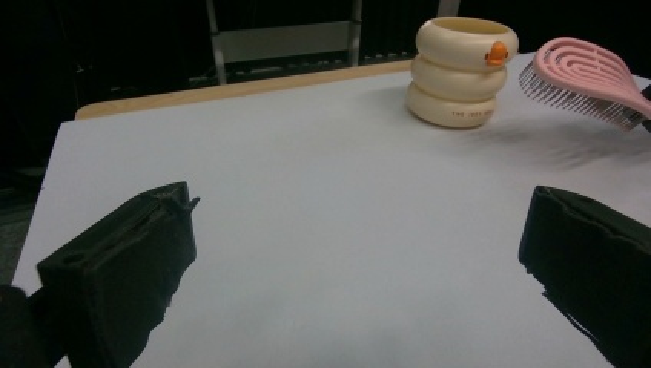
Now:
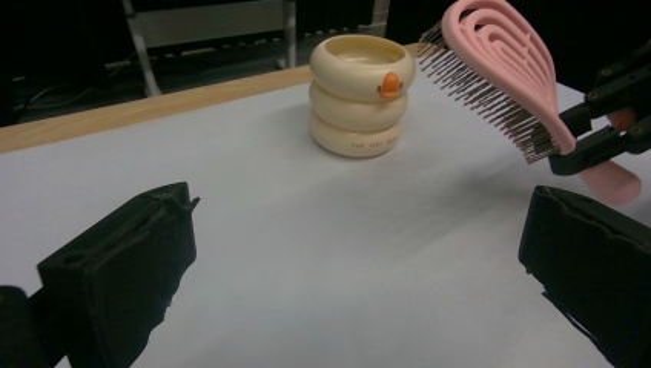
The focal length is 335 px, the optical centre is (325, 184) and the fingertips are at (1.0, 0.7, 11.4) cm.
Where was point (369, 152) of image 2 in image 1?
[467, 122]
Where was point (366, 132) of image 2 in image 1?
[467, 102]
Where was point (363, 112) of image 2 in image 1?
[467, 81]
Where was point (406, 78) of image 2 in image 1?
[511, 50]
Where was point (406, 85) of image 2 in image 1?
[509, 57]
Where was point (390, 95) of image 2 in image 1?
[497, 63]
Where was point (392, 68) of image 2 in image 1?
[499, 38]
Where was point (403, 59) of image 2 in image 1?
[507, 32]
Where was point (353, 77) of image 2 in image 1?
[463, 45]
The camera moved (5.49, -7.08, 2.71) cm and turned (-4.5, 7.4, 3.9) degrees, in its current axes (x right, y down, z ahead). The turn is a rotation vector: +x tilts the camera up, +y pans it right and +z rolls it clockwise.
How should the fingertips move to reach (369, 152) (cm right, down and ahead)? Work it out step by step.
Match in image 1: (467, 122)
Lens distortion: small
Corrected for the turn = (467, 122) rotated by (4.5, -7.4, -3.9) degrees = (415, 90)
Disparity in y = 90 - 152 = -62 px
Pixels from centre = 90 - 184 = -94 px
Depth = (focal length · move down - pixels from centre · move ahead) / disparity = (335 · (-7.08) - (-94) · 2.71) / (-62) = (-2371.8 - (-254.74)) / (-62) = -2117.06 / (-62) = 34.1 cm
Right of the camera = (x - centre x) · depth / focal length = (369 - 325) · 34.1 / 335 = 4.5 cm
Down from the camera = (y - centre y) · depth / focal length = (152 - 184) · 34.1 / 335 = -3.3 cm
From the fingertips = (right, down, depth) - fingertips = (4.5, -3.3, 34.1) - (1.0, 0.7, 11.4) = (3.5, -4.0, 22.7) cm
If I closed now, would that point be between the fingertips? no
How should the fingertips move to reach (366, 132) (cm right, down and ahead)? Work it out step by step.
Match in image 1: (467, 102)
Lens distortion: small
Corrected for the turn = (467, 102) rotated by (4.5, -7.4, -3.9) degrees = (414, 70)
Disparity in y = 70 - 132 = -62 px
Pixels from centre = 70 - 184 = -114 px
Depth = (focal length · move down - pixels from centre · move ahead) / disparity = (335 · (-7.08) - (-114) · 2.71) / (-62) = (-2371.8 - (-308.94)) / (-62) = -2062.86 / (-62) = 33.3 cm
Right of the camera = (x - centre x) · depth / focal length = (366 - 325) · 33.3 / 335 = 4.1 cm
Down from the camera = (y - centre y) · depth / focal length = (132 - 184) · 33.3 / 335 = -5.2 cm
From the fingertips = (right, down, depth) - fingertips = (4.1, -5.2, 33.3) - (1.0, 0.7, 11.4) = (3.1, -5.9, 21.9) cm
If I closed now, would that point be between the fingertips? no
